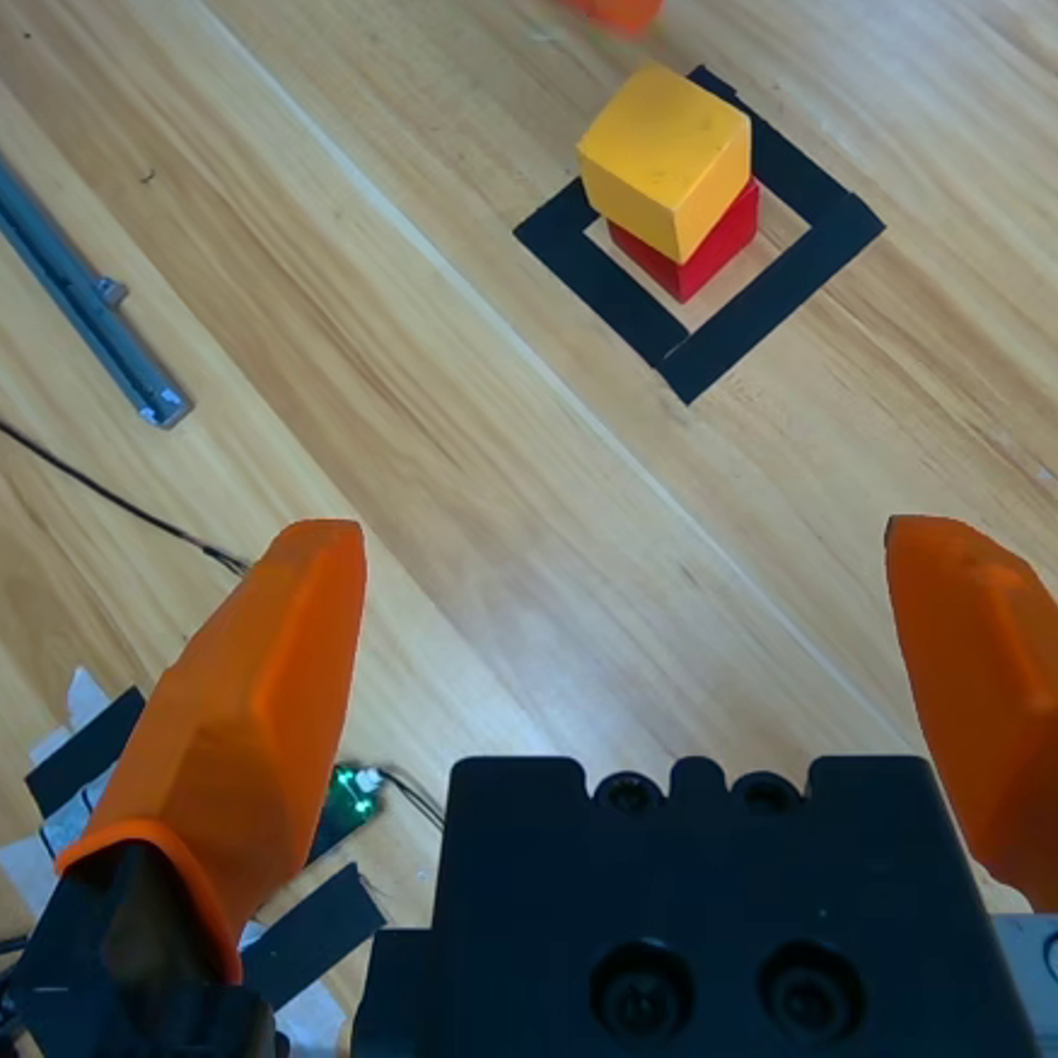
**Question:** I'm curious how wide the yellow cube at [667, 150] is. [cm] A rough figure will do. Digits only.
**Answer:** 5

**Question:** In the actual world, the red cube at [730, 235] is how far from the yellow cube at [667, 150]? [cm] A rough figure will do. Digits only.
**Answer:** 6

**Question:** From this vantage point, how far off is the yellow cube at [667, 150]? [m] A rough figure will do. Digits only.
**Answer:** 0.29

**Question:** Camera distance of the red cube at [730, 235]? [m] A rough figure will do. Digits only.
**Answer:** 0.34

